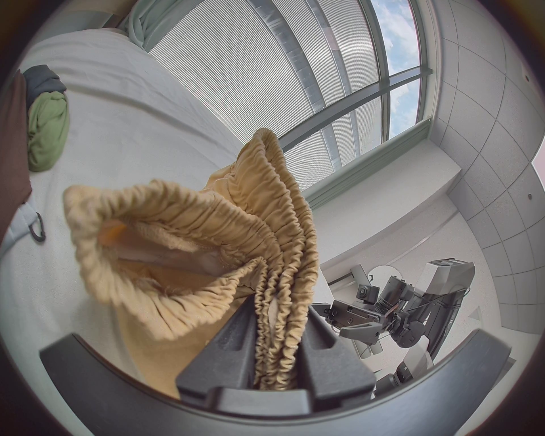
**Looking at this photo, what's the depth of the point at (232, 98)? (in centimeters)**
88.8

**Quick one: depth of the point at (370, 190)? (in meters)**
1.815

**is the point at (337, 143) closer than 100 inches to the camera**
Yep

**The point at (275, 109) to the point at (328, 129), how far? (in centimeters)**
57.8

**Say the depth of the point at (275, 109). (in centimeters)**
107.3

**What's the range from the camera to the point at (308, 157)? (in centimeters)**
152.1

